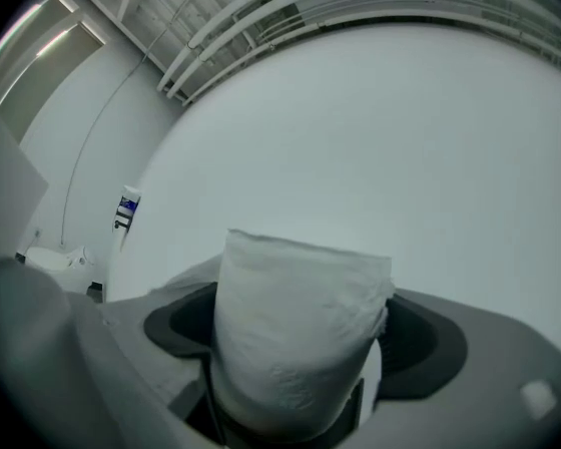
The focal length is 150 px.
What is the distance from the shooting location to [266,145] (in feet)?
0.847

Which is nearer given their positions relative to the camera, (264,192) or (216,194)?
(264,192)

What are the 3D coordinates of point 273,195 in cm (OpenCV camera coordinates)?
(-0.9, -3.9, 20.4)

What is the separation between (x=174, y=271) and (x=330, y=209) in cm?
30.3

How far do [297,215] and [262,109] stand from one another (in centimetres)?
34.1

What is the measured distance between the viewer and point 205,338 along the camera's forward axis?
0.078m

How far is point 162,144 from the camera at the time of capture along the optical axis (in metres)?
1.161

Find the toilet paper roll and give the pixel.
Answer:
(302,331)

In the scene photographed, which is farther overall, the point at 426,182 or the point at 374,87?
the point at 374,87

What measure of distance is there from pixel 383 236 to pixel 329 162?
113 mm

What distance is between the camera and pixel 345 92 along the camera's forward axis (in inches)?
8.53

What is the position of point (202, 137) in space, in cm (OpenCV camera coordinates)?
(-29.8, -31.6, 48.8)

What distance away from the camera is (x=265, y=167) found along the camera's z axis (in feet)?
0.769

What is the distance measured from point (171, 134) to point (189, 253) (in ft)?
4.832

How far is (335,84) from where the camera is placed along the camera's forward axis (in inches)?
9.53

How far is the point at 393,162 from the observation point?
0.136 m

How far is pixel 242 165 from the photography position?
0.270 meters

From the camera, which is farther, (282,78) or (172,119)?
(172,119)
